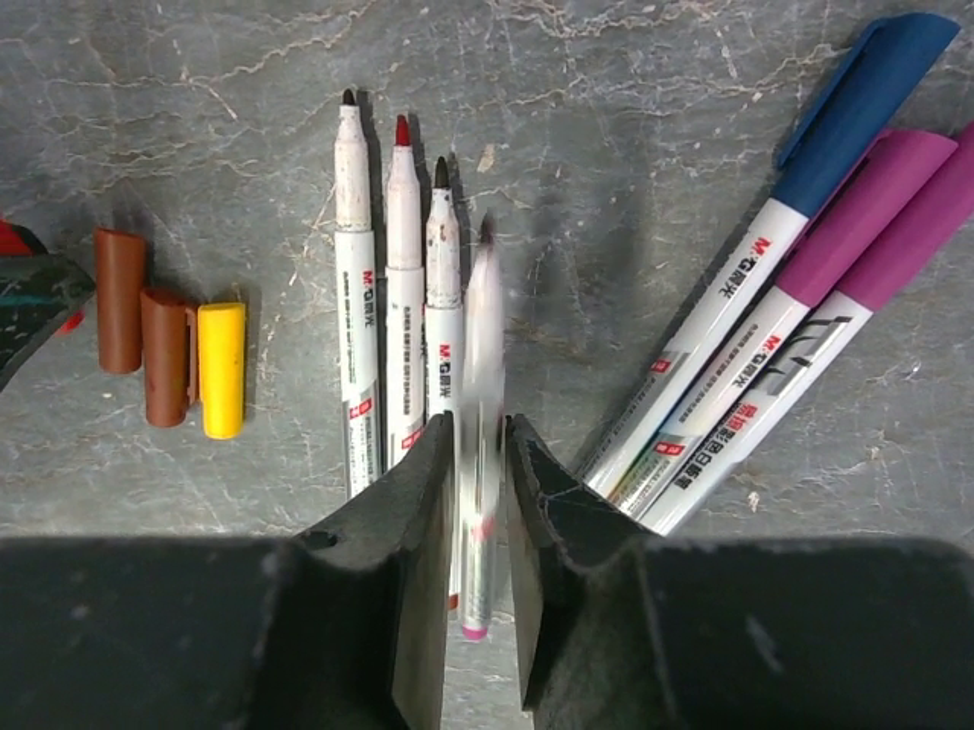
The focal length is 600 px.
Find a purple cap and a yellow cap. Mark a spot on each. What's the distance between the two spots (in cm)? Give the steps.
Purple cap: at (904, 158), depth: about 12.1 cm
Yellow cap: at (221, 327), depth: about 16.1 cm
Difference across the image: about 16.2 cm
Depth difference = 16.1 - 12.1 = 4.0 cm
Distance = sqrt(difference across the image^2 + depth difference^2) = sqrt(16.2^2 + 4.0^2) = 16.7 cm
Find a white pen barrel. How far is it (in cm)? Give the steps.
Position in the image: (353, 247)
Edge pixels: (339, 364), (377, 362)
Size in the image = sqrt((377 - 339)^2 + (364 - 362)^2) = 38 px
True size: about 1.0 cm
Distance = focal length * true size / size in the image = 600 * 1.0 / 38 = 15.8 cm
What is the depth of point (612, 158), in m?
0.14
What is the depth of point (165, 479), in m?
0.20
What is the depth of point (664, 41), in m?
0.13
